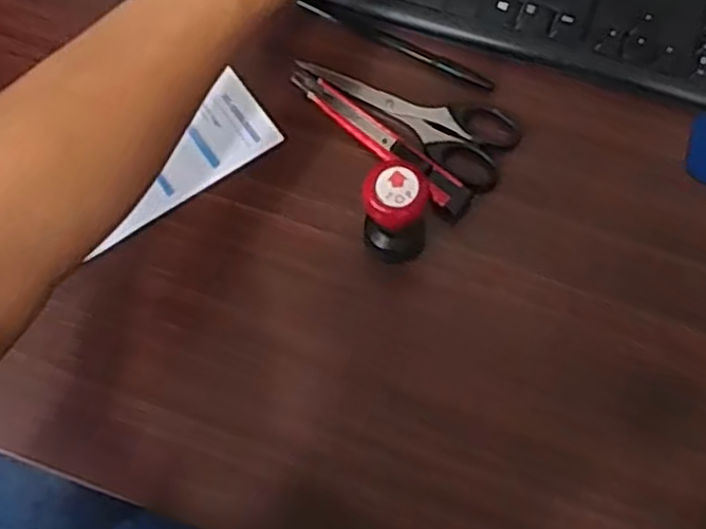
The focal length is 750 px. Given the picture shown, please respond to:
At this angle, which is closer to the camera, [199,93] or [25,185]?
[25,185]

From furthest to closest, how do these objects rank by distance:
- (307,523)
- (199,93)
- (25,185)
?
(307,523)
(199,93)
(25,185)

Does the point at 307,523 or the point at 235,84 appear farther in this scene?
the point at 235,84

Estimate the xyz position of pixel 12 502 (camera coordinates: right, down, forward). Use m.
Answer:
(-0.255, 0.177, 0.594)

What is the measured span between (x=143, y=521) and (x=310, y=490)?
0.205 m

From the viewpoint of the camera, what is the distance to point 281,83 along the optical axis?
0.500 meters

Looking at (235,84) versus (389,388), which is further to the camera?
(235,84)

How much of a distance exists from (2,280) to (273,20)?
277 millimetres

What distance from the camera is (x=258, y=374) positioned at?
0.448 metres

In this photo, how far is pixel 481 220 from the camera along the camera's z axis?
0.474 meters

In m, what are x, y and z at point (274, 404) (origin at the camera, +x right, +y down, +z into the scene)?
(-0.045, 0.080, 0.445)

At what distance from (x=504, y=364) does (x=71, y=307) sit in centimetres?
26.0

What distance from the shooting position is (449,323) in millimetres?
459

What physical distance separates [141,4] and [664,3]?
1.106 feet

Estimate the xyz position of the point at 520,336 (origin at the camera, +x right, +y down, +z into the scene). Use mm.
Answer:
(102, 43, 457)

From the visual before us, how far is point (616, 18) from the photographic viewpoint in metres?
0.484

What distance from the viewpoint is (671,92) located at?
476mm

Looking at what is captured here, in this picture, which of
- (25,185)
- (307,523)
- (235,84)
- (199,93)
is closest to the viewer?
(25,185)

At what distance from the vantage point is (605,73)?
0.483m

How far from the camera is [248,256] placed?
46.6 cm

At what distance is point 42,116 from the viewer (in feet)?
1.076

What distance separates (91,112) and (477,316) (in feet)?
0.814

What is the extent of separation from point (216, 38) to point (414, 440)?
25.4cm
